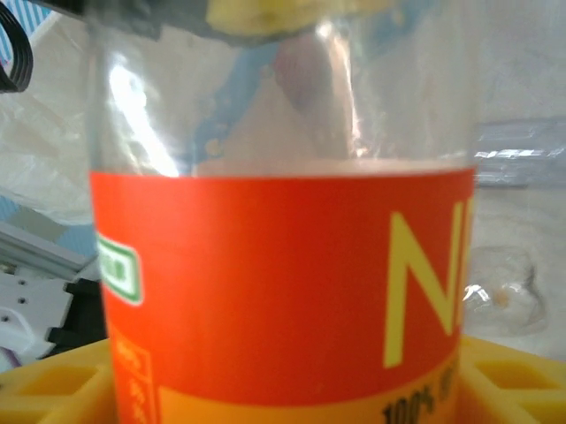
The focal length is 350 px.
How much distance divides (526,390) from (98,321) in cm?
37.6

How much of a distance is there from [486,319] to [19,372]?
29.0cm

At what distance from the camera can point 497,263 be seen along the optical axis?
0.277 meters

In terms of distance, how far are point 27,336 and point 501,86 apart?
20.49 inches

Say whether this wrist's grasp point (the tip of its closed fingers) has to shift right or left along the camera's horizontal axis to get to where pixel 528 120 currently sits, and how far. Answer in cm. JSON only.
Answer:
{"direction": "right", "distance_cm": 23.3}

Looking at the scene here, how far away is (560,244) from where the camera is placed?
26.0 centimetres

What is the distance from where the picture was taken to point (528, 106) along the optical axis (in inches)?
13.02

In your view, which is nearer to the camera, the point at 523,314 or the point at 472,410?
the point at 472,410

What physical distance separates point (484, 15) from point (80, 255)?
0.760 meters

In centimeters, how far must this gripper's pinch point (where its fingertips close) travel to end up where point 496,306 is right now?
23.9

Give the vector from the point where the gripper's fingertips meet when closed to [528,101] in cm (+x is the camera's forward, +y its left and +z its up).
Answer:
(24.1, -24.0, 14.4)

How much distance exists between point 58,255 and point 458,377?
71.7 centimetres

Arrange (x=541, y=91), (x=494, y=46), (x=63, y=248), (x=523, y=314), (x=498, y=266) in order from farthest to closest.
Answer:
1. (x=63, y=248)
2. (x=494, y=46)
3. (x=541, y=91)
4. (x=498, y=266)
5. (x=523, y=314)

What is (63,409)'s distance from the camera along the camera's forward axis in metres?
0.056

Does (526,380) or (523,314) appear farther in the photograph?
(523,314)

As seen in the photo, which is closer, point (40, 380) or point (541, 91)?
point (40, 380)

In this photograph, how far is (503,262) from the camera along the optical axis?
0.902 ft

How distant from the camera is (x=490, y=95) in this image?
14.21 inches

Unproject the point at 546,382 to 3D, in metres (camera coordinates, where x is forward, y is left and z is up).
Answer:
(0.063, -0.049, -0.031)

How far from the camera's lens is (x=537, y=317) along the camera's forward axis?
0.804 ft

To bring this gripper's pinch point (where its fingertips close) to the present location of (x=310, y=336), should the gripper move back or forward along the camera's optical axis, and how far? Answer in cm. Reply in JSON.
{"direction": "back", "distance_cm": 4.3}

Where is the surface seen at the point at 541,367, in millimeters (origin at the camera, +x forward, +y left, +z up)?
(66, -50, -30)

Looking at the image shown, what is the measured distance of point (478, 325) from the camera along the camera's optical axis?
0.864 feet

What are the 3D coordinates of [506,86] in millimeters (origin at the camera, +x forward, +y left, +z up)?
(356, -235, 132)

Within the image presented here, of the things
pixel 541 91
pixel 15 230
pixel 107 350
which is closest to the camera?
pixel 107 350

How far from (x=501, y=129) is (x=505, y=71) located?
0.260 feet

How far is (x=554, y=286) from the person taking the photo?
24.9cm
